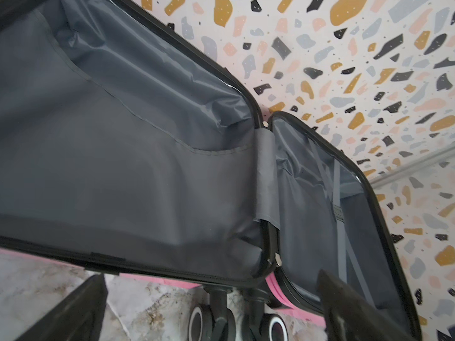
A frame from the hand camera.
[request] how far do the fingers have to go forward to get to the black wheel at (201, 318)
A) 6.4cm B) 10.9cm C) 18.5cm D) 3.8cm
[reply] B) 10.9cm
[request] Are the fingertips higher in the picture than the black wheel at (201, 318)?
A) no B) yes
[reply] B) yes
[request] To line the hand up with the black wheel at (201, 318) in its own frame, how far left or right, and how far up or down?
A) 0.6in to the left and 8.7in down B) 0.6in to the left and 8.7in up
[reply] A) 0.6in to the left and 8.7in down
